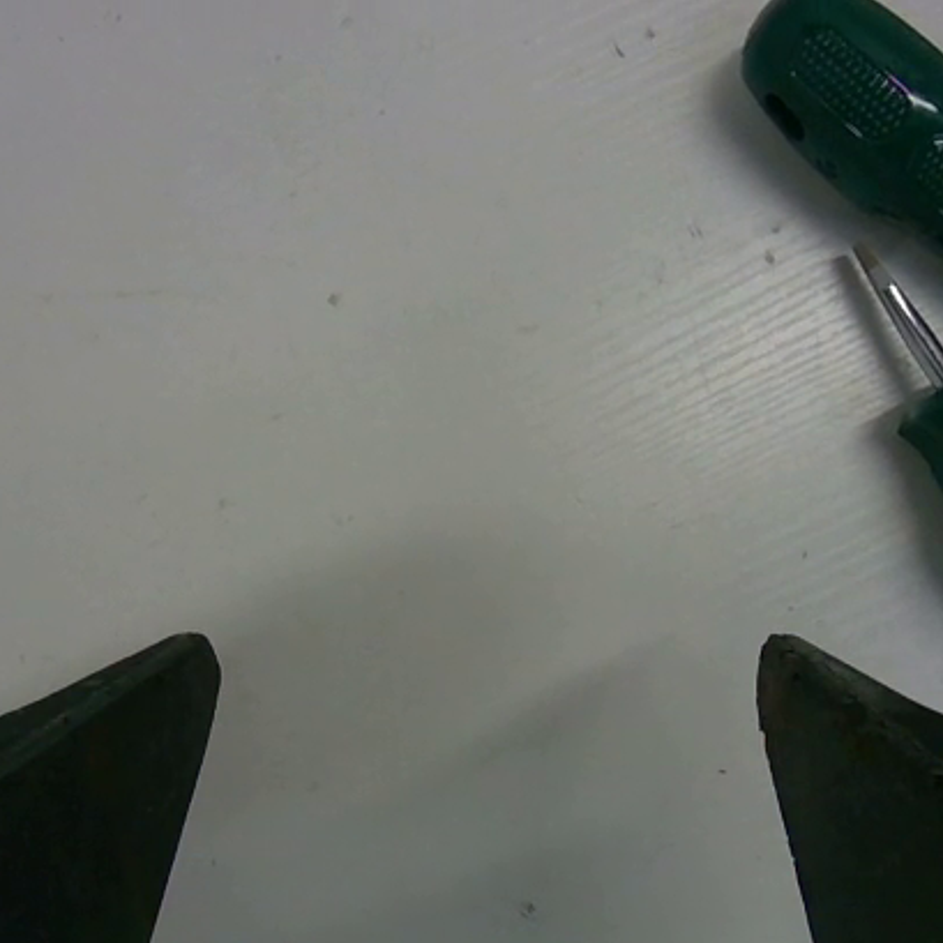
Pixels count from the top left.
Holding the gripper still, which way must the long dark-green-handled screwdriver seen at <861, 93> be shifted, left or right as the camera sees it, to end up at the gripper?
Answer:
Left.
Suppose the long dark-green-handled screwdriver seen at <861, 93> is slid to the left in the camera's view while the gripper stays still. Relative to the gripper, is the long dark-green-handled screwdriver seen at <861, 93> moving toward it or away from it?
Answer:
Toward it.
